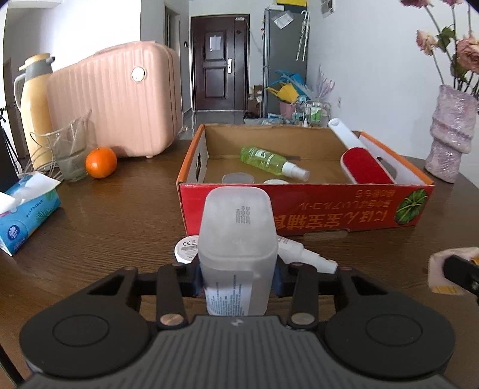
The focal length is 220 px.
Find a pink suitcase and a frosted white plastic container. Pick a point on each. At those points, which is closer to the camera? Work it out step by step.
Pink suitcase: pixel (128, 84), depth ≈ 33.8 cm
Frosted white plastic container: pixel (236, 241), depth ≈ 10.9 cm
Comparison: 10.9 < 33.8
Closer: frosted white plastic container
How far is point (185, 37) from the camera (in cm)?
342.0
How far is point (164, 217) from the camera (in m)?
0.277
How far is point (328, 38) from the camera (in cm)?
161.0
